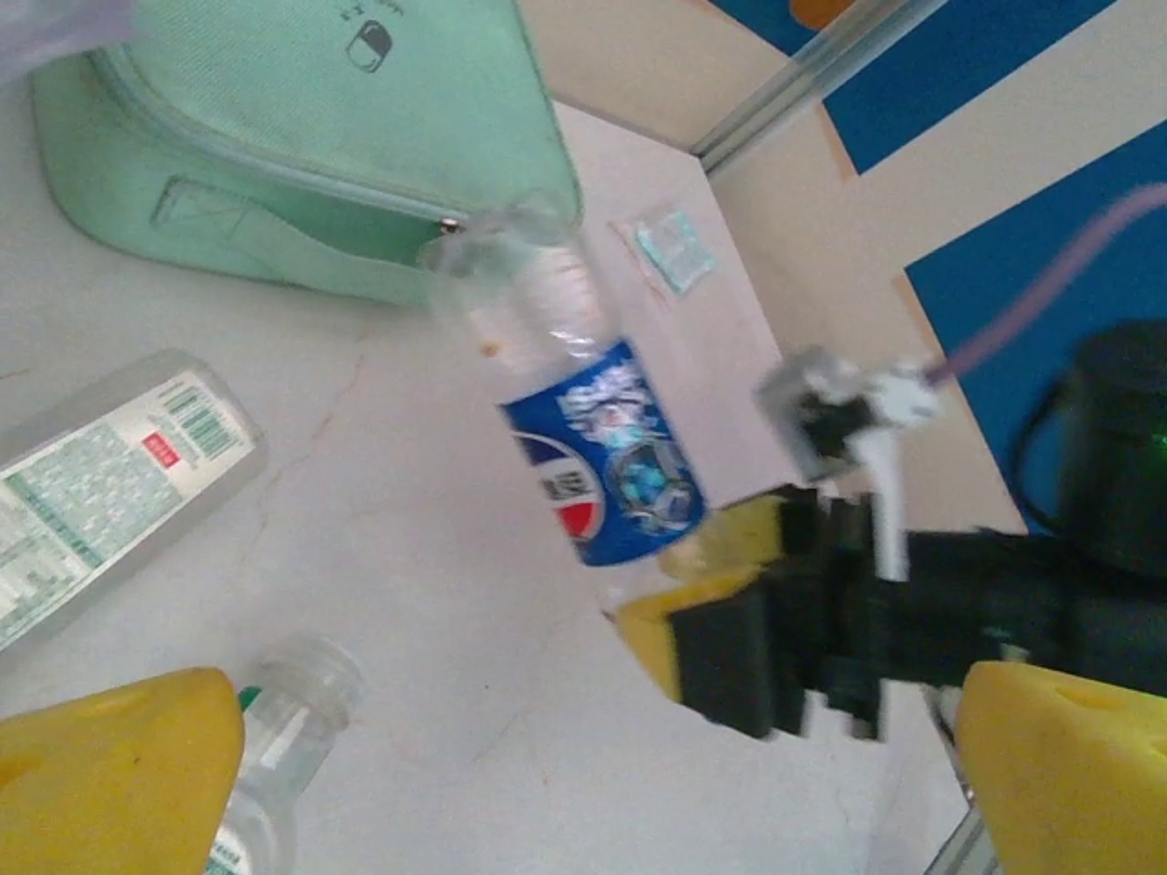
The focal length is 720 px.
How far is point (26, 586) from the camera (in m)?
0.21
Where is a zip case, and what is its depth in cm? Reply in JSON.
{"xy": [329, 137], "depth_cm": 31.7}
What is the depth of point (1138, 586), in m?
0.22
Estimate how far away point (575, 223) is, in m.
0.42
